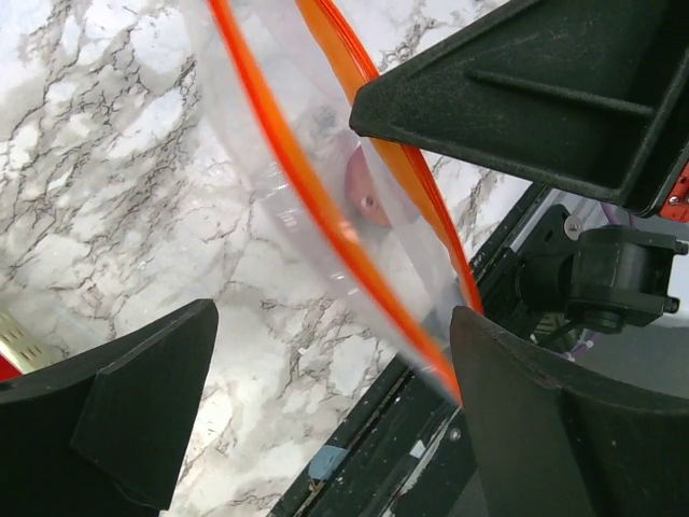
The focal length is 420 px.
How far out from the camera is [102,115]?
1.039ft

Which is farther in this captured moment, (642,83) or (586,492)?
(642,83)

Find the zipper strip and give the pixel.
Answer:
(311, 196)

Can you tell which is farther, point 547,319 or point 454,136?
point 547,319

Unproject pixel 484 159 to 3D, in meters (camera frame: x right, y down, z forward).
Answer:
(0.040, -0.030, 0.122)

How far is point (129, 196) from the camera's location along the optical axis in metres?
0.322

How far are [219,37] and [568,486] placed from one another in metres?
0.392

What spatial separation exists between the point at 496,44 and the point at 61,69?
32.8 centimetres

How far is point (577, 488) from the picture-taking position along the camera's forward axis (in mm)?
66

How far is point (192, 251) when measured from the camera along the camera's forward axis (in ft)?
1.107

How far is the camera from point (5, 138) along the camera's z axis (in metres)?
0.293

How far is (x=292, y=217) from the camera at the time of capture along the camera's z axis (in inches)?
14.61

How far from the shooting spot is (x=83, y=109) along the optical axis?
1.023 feet

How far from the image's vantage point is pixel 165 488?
0.361 ft

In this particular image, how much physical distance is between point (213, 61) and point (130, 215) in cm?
14.6

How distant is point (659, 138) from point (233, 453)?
0.348 metres

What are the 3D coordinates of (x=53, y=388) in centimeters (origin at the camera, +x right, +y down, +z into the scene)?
(-5.2, 2.2, 7.3)

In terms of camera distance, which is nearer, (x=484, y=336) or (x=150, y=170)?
(x=484, y=336)
